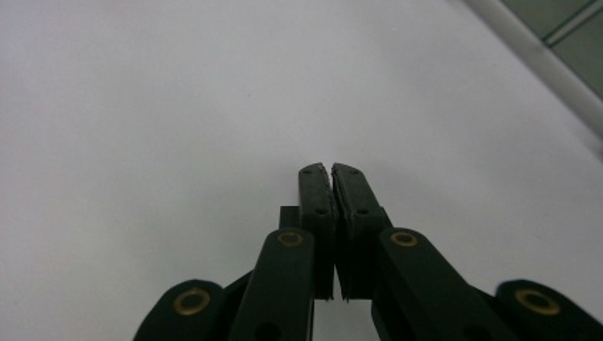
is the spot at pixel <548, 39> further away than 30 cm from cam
no

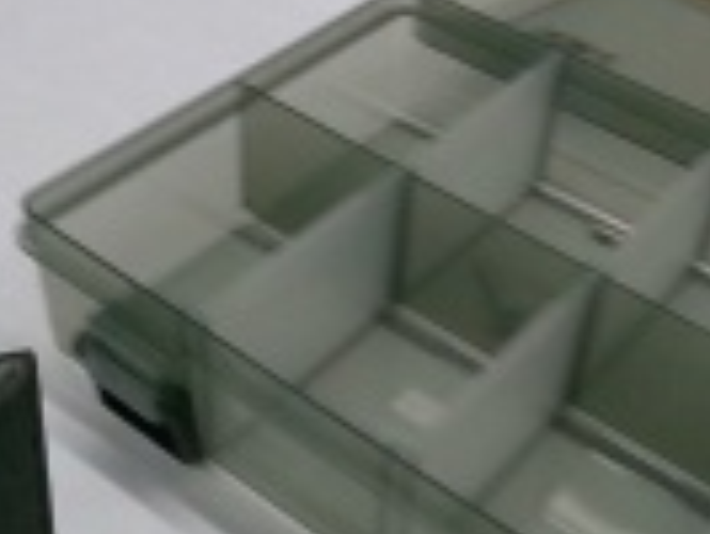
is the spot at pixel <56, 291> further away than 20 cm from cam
yes

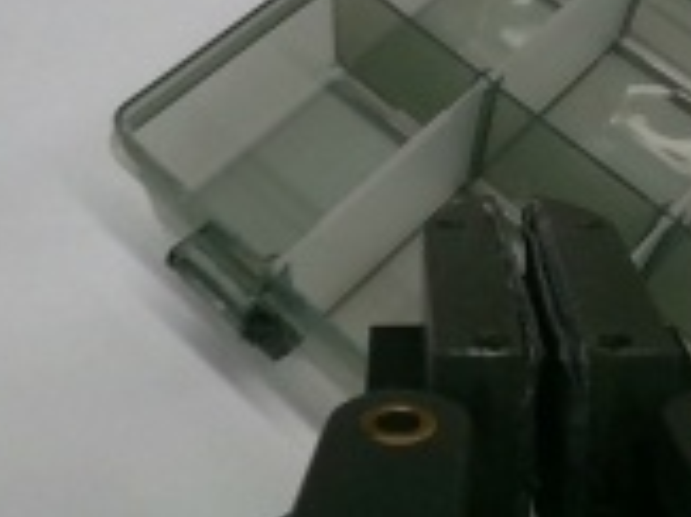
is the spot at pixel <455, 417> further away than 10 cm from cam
no

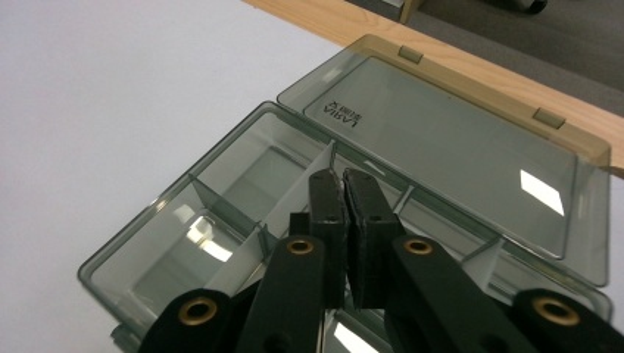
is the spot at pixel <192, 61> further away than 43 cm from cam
no

